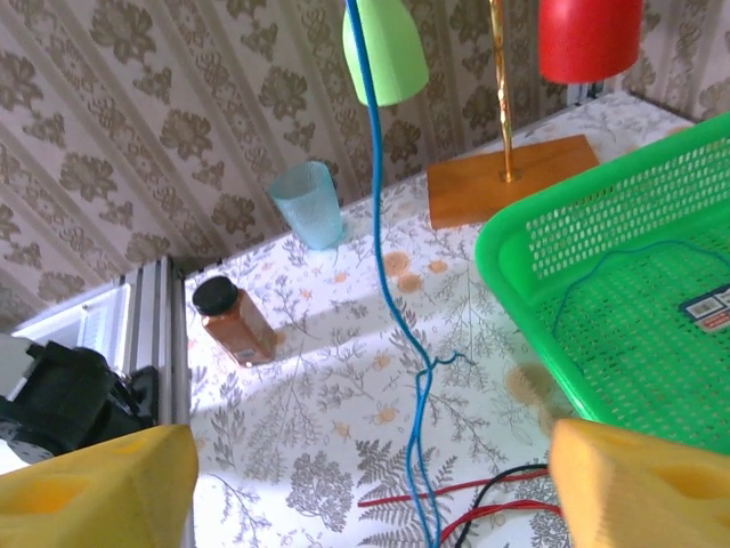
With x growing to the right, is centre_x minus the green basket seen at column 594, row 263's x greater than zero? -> no
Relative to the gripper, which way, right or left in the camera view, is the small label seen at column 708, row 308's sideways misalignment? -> right
